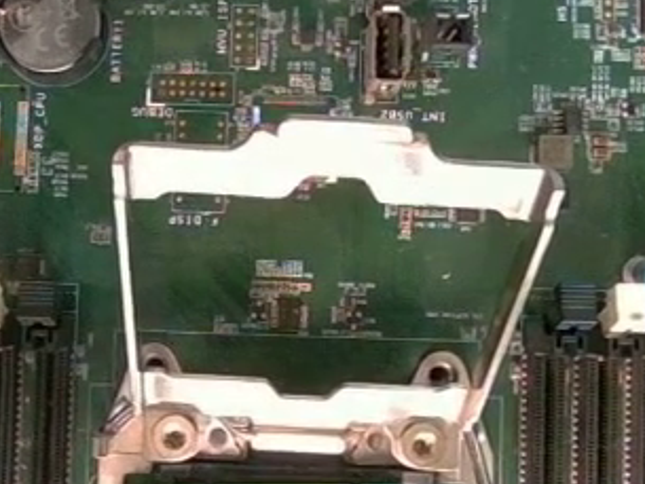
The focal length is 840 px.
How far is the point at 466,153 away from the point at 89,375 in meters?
0.086

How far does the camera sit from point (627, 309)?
0.151 metres

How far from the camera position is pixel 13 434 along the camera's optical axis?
154 mm

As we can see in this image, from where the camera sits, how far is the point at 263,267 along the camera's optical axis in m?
0.164

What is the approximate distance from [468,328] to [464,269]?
12 millimetres

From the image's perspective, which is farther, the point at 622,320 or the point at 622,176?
the point at 622,176

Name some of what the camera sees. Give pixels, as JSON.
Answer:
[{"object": "cpu cover", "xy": [337, 168]}]

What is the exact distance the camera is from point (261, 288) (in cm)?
16.3

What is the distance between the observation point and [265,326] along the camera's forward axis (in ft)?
0.535

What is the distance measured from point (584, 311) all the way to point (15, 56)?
115 millimetres

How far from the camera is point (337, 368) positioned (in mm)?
164

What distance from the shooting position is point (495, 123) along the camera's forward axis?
0.170 meters

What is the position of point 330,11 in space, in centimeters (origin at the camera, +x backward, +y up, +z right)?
(-16.8, 4.6, 0.1)

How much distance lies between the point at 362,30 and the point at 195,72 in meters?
0.034

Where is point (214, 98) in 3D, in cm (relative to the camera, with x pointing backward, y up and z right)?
(-16.5, 2.9, -2.2)

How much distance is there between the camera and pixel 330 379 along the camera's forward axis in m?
0.163
